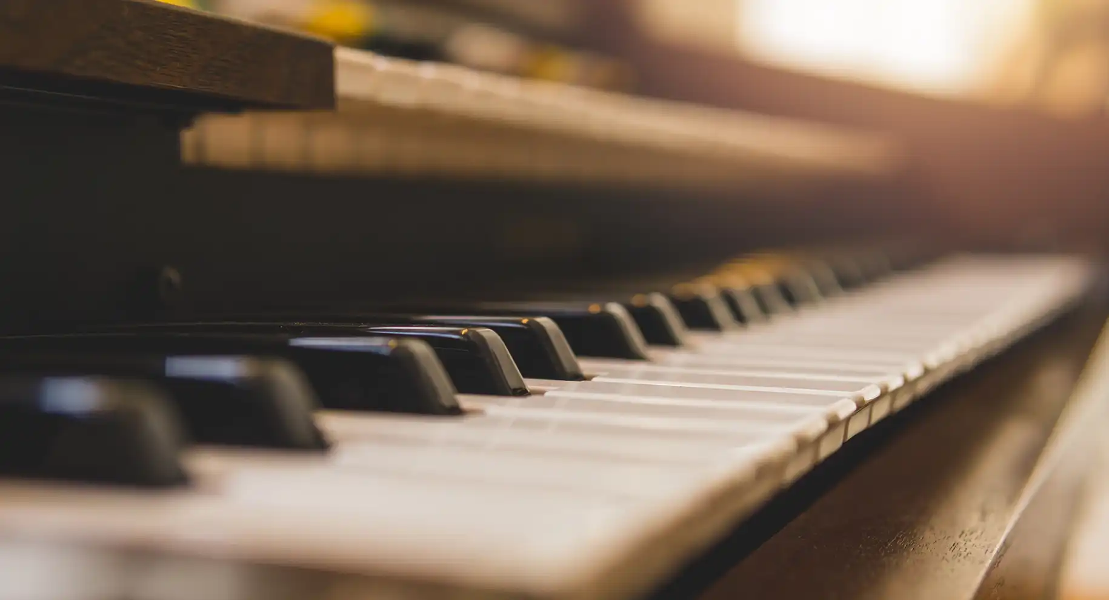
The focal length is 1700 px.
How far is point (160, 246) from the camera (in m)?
0.349
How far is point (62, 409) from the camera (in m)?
0.234
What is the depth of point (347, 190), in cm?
42.9
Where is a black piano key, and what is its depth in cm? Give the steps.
Position in the image: (449, 344)
Edge pixels: (123, 327), (519, 371)
Span in pixels = √((519 - 123)² + (371 - 327)²) = 398 px
True span ≈ 7.0 cm
Distance from the camera = focal length × true span / span in pixels = 1700 × 7.0 / 398 = 29.9 cm
